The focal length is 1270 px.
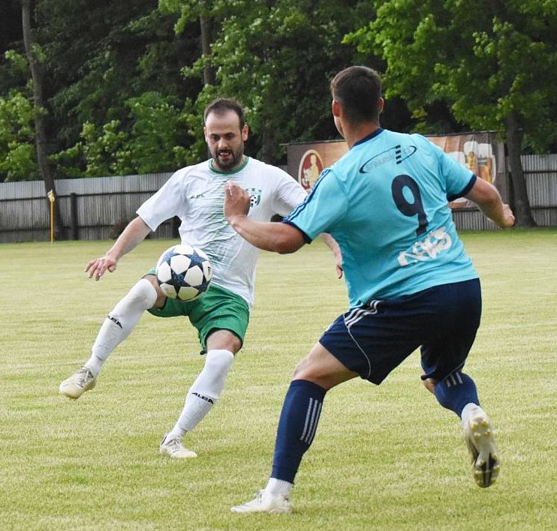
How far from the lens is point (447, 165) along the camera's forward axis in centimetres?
572

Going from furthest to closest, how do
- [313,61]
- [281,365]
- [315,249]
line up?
[313,61]
[315,249]
[281,365]

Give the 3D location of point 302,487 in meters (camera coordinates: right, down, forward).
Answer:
(0.11, 1.04, 5.97)

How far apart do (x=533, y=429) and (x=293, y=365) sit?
353 centimetres

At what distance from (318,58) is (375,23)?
7254 millimetres

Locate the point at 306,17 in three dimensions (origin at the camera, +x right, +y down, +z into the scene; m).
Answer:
(1.01, -8.86, 45.33)

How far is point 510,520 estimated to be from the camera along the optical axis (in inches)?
205

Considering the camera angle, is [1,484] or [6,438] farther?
[6,438]

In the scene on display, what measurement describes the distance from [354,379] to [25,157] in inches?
1765

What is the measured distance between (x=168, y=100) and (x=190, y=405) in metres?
44.9

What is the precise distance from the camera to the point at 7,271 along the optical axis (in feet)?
87.6

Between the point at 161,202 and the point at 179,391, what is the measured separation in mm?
1982

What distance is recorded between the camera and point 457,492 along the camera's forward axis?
5.77 metres

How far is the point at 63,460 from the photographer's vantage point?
6762 millimetres

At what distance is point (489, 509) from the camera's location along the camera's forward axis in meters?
5.42

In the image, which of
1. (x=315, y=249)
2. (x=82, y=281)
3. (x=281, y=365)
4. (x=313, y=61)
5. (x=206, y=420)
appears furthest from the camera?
(x=313, y=61)

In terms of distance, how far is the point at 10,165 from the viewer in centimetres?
5286

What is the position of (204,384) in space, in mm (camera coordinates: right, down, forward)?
(-408, 657, 7005)

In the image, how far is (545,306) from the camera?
15.0 meters

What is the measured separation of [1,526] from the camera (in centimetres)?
528

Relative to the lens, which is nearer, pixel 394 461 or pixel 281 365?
pixel 394 461

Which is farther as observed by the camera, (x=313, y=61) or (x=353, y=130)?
(x=313, y=61)

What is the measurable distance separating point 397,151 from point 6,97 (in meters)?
52.3
